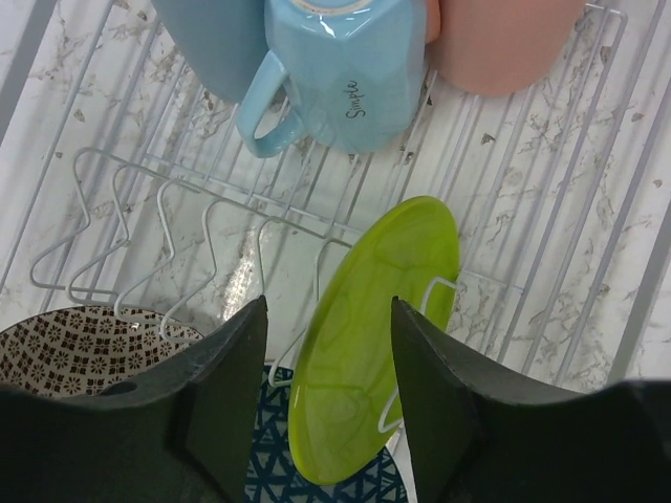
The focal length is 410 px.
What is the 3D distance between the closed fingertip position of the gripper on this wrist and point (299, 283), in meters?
0.143

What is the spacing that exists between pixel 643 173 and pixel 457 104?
13.4 centimetres

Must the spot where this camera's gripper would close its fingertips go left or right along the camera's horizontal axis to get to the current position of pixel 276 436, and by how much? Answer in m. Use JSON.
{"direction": "left", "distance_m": 0.026}

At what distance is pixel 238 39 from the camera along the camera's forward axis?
0.218 m

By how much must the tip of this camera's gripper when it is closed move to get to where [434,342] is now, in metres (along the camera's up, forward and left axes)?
(-0.001, -0.048, -0.027)

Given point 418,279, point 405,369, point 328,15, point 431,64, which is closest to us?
point 405,369

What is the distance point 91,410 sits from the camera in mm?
42

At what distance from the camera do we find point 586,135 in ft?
0.921

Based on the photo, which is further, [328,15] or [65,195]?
[65,195]

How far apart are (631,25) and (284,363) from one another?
33.7cm

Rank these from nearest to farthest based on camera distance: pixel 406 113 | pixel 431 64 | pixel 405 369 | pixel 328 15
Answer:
pixel 405 369, pixel 328 15, pixel 406 113, pixel 431 64

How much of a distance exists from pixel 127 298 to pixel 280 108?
0.178 m

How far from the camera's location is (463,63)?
0.248m

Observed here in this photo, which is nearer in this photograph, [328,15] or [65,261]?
[328,15]

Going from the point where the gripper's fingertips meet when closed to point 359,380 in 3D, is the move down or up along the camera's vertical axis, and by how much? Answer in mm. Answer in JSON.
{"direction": "down", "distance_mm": 40}

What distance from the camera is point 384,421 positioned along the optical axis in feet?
0.684

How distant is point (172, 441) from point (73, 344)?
0.754ft

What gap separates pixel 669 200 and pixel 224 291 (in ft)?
1.027

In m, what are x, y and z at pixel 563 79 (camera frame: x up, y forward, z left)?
(0.121, 0.283, -0.161)

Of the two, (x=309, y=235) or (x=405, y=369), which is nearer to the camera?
(x=405, y=369)

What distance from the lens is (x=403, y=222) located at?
0.181 meters

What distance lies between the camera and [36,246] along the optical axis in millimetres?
307

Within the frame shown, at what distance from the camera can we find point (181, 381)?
78mm

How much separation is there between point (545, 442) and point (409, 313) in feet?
0.257

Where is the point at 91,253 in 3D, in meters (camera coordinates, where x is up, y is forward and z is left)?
(0.000, 0.303, 0.181)

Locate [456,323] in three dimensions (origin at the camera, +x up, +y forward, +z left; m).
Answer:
(-0.049, 0.281, -0.085)

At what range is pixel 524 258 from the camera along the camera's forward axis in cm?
28.0
